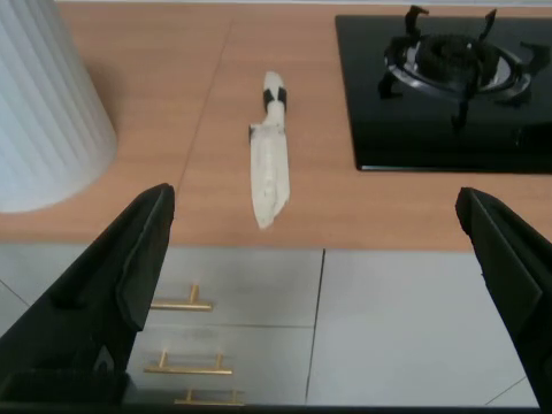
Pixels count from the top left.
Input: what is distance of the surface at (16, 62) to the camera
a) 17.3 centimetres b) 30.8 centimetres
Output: b) 30.8 centimetres
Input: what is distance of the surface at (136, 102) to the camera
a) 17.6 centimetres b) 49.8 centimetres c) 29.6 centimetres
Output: b) 49.8 centimetres
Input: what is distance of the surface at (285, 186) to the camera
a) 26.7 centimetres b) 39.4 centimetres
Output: b) 39.4 centimetres
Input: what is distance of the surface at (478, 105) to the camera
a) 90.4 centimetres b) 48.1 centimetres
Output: b) 48.1 centimetres
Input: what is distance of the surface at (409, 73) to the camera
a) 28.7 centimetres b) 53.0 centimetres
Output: b) 53.0 centimetres
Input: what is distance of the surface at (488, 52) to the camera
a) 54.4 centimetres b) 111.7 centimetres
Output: a) 54.4 centimetres
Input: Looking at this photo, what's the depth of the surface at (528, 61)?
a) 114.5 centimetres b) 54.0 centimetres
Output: b) 54.0 centimetres
